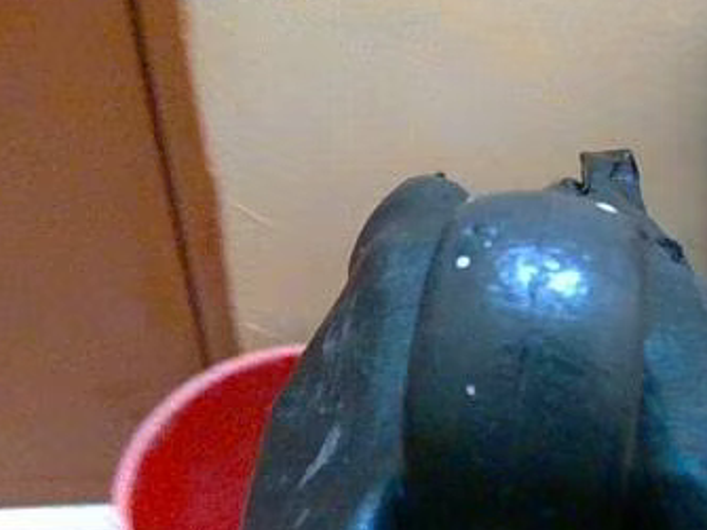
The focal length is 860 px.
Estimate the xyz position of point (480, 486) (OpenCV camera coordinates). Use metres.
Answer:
(0.009, 0.015, 0.059)

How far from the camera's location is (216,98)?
2.214 feet

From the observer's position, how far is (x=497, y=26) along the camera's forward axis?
610 mm

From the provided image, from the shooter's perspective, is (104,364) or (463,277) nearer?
(463,277)

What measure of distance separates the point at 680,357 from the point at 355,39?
593mm

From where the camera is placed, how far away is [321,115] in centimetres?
67.6

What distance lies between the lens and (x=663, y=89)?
2.076 ft

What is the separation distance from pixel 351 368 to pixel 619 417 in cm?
1.9

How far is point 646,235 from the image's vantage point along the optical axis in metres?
0.069

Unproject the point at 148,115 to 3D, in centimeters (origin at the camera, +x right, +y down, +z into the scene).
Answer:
(-16.0, -12.1, 69.4)

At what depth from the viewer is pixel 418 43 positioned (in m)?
0.625

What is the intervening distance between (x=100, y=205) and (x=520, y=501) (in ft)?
2.411

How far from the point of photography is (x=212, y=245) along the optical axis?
0.772 m

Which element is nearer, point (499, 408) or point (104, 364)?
point (499, 408)

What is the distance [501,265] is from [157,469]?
0.725 metres

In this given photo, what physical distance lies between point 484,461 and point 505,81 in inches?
24.05

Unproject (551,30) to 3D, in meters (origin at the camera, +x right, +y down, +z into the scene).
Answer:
(0.147, -0.173, 0.609)

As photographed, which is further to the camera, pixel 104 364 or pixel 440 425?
pixel 104 364

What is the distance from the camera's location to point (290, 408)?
0.224 feet

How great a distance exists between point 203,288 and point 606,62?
0.409 meters

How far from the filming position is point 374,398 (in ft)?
0.204
